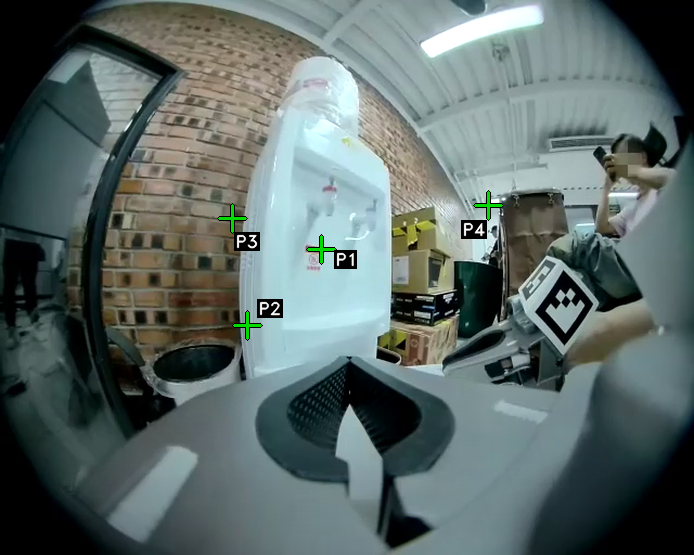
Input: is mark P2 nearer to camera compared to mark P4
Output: Yes
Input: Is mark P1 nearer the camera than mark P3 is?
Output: Yes
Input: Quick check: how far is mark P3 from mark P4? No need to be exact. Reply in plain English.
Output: Between mark P3 and mark P4, the distance is 549 cm.
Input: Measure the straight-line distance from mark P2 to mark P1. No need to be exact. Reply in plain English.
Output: Mark P2 and mark P1 sit about 22 cm from each other.
